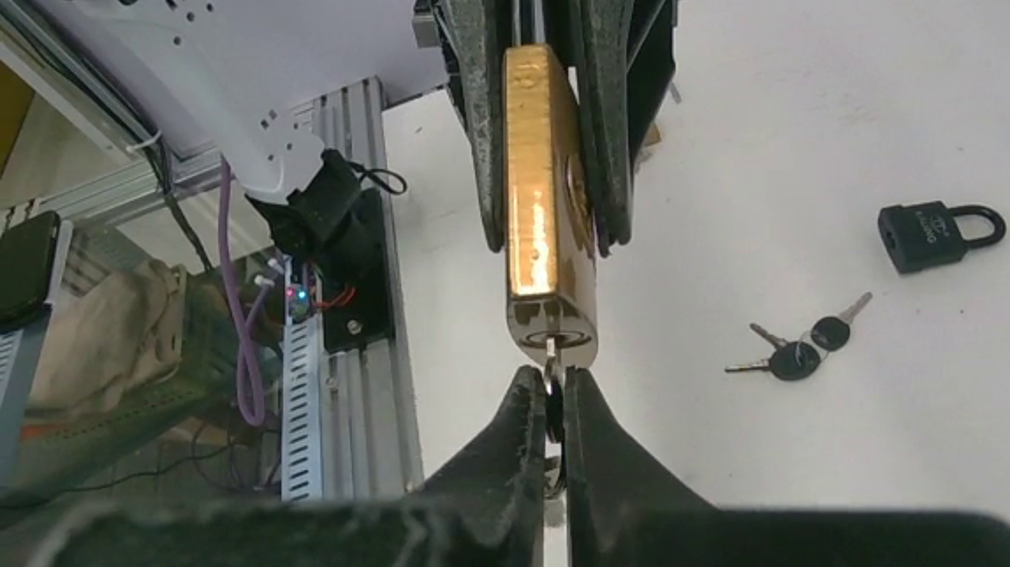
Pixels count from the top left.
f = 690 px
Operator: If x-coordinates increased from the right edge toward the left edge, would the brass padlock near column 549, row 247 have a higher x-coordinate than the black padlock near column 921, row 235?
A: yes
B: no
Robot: A
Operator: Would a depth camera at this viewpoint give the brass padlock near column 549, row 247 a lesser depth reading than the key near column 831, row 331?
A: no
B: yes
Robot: B
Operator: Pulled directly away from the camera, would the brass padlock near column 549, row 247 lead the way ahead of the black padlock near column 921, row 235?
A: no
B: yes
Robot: A
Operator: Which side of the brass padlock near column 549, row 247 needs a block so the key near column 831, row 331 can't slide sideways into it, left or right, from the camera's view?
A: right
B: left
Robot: A
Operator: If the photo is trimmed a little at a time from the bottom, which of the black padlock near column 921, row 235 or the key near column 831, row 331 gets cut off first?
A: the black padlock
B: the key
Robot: B
